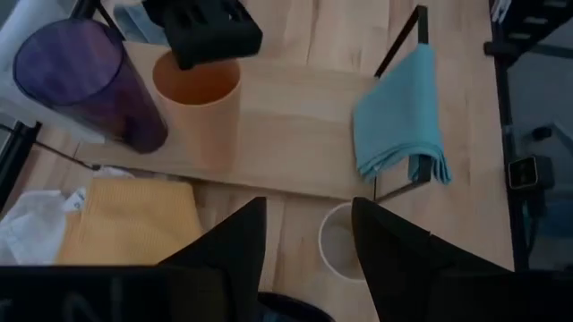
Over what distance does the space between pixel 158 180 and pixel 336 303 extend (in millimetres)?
284

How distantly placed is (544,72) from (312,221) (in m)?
1.956

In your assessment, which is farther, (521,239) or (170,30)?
(521,239)

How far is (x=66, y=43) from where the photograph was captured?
0.268 metres

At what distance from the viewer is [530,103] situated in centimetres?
155.1

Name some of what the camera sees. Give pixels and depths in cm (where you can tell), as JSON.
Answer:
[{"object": "orange cup", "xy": [198, 98]}, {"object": "purple tumbler", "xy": [85, 85], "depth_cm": 30.0}]

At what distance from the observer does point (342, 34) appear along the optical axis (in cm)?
52.6

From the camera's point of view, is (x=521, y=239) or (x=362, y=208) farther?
(x=521, y=239)

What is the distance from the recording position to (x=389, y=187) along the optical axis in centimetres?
41.3

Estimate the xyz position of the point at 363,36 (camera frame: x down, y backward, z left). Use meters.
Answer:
(-0.234, -0.528, -0.138)

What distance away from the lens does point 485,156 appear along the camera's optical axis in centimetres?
46.4

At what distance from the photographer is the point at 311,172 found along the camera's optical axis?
392 mm

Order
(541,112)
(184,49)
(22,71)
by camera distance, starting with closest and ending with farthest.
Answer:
(184,49) < (22,71) < (541,112)

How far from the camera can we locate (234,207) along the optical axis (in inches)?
16.36

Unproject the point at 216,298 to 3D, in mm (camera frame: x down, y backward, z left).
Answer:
(24, -51, 13)

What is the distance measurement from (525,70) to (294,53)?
5.813 ft

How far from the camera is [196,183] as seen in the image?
1.385 ft

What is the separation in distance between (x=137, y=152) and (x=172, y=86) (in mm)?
153
